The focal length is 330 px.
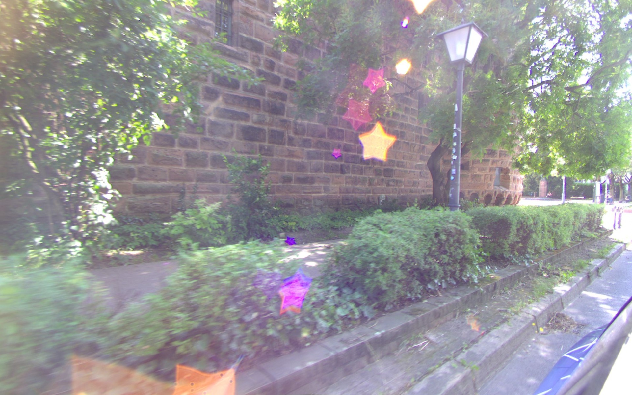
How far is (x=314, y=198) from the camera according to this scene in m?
11.3

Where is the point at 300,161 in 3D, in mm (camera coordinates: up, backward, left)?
(1018, -10815, 372)

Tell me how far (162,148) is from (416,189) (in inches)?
458

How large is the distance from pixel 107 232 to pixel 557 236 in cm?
890

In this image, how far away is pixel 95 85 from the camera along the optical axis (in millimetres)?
3607

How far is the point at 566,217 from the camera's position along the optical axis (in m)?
6.61

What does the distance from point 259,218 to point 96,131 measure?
3.69 m

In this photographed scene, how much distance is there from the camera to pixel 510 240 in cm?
506

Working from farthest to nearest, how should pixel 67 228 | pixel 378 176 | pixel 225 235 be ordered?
pixel 378 176 → pixel 225 235 → pixel 67 228

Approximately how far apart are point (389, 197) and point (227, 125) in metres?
7.95

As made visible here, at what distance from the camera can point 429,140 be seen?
639cm

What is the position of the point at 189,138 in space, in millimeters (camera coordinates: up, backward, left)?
(1346, -8329, 3109)

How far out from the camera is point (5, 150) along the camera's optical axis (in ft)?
16.2

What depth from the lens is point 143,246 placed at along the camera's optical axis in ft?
20.3

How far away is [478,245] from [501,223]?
678mm

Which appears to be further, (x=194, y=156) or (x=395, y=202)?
(x=395, y=202)

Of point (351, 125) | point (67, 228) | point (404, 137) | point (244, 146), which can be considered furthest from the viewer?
point (404, 137)

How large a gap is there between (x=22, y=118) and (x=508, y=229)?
25.7 feet

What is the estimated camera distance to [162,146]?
312 inches

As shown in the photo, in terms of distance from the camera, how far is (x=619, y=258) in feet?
25.0

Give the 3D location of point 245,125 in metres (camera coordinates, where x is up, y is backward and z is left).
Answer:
(1.86, -9.34, 1.89)

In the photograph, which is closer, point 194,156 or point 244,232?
point 244,232

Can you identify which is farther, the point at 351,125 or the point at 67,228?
the point at 351,125
